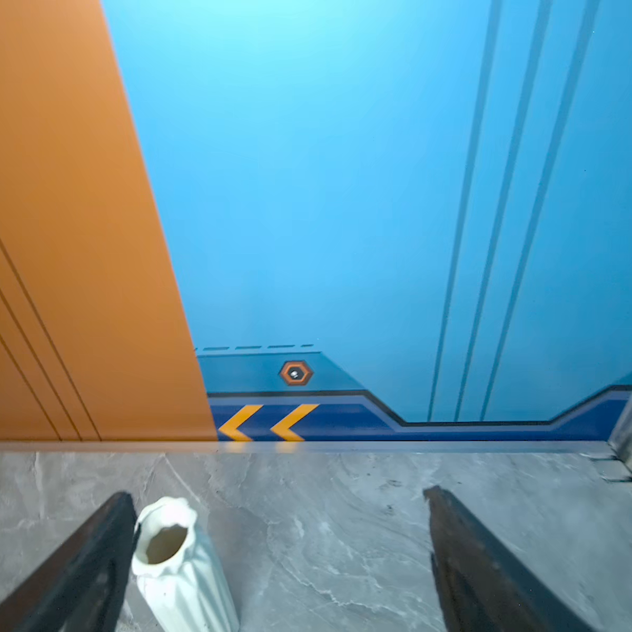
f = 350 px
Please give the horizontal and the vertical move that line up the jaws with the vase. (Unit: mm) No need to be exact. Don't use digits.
Left: seventy-four millimetres and down: one hundred eighty-five millimetres.
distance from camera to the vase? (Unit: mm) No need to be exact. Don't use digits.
Two hundred fifty-seven millimetres.
